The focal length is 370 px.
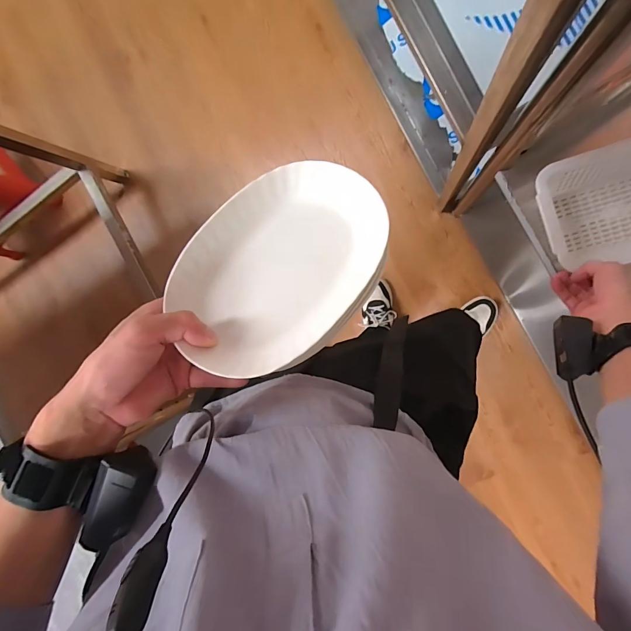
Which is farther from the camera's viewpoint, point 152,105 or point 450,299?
point 152,105

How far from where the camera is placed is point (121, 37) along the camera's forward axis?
1321 millimetres

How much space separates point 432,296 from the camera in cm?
116.5

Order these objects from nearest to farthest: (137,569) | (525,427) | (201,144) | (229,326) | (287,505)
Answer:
1. (137,569)
2. (287,505)
3. (229,326)
4. (525,427)
5. (201,144)

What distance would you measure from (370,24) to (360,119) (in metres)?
0.237

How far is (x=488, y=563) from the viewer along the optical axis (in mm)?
195

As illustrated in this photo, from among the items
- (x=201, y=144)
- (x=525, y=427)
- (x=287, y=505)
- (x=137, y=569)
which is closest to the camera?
(x=137, y=569)

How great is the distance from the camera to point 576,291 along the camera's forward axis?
510 millimetres

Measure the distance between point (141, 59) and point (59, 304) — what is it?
1066mm

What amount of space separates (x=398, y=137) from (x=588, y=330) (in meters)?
0.924

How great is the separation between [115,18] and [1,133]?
60.7cm

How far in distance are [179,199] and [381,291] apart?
824mm

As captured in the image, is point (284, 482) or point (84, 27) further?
point (84, 27)

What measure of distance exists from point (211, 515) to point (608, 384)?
1.287ft

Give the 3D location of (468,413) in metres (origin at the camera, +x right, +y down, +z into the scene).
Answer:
(0.192, 0.123, 0.458)

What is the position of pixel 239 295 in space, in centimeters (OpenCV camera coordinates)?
(-6.5, -1.7, 31.1)

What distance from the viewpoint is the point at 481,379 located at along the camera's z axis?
1.178 m

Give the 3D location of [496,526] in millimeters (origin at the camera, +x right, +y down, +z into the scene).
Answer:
(110, 128, 221)

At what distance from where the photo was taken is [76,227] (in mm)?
1523

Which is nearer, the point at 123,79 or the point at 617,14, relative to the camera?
the point at 617,14

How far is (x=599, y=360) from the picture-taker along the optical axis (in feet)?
1.229

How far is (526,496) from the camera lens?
113.0 cm

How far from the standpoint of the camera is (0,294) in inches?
65.99
